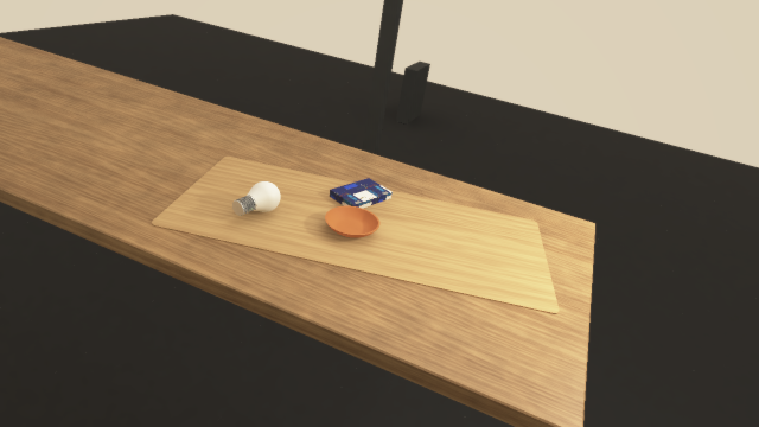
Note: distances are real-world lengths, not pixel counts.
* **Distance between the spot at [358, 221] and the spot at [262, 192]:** 15.9 centimetres
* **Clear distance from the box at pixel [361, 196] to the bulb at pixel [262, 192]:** 10.0 centimetres
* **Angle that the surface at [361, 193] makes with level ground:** 0 degrees
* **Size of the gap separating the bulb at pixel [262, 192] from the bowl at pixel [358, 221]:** 7.7 centimetres
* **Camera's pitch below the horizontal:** 30 degrees
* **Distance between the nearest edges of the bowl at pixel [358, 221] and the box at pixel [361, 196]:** 1.3 centimetres
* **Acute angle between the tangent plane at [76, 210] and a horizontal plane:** 0 degrees
